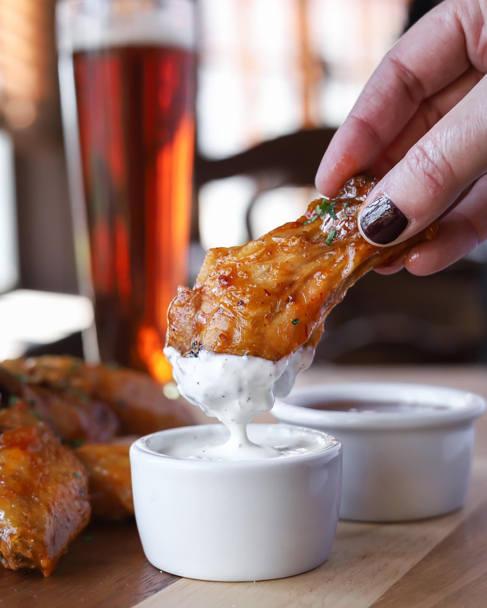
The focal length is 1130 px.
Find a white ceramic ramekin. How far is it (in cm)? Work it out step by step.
Position in the image: (236, 506)
Opposite edges: (134, 503), (337, 510)
Apparent size = √((337 - 134)² + (510 - 503)²) = 203 px
Physical size ≈ 6.2 cm
Depth = focal length · physical size / apparent size = 1130 · 6.2 / 203 = 34.5 cm
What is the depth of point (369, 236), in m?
0.36
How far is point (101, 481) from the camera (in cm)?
39.1
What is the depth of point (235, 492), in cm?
33.9
